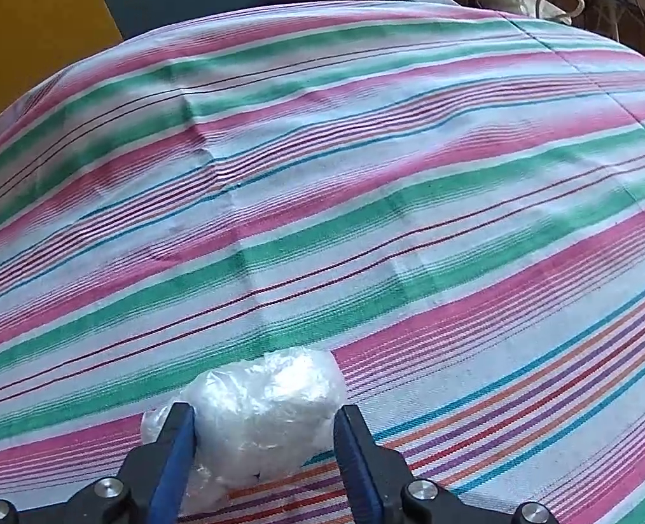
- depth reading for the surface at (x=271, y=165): 22.0 centimetres
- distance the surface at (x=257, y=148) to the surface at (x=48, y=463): 21.2 centimetres
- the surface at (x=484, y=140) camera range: 21.5 centimetres
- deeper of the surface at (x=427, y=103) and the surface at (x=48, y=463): The surface at (x=427, y=103)
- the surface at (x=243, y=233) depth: 19.4 centimetres
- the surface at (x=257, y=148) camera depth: 23.3 centimetres
